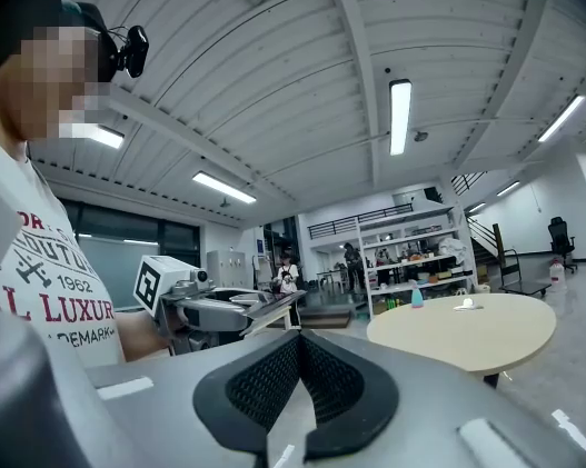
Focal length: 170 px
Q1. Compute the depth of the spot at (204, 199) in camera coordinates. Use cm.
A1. Maybe 327.5 centimeters.

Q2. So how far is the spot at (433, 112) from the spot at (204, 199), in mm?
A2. It's about 4165 millimeters.

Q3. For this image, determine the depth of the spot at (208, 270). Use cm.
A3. It's 345.2 centimeters away.

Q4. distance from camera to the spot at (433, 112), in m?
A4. I'd say 1.551 meters.

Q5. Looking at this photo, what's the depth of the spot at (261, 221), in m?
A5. The depth is 4.418 meters.

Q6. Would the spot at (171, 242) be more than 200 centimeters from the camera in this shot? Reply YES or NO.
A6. YES.

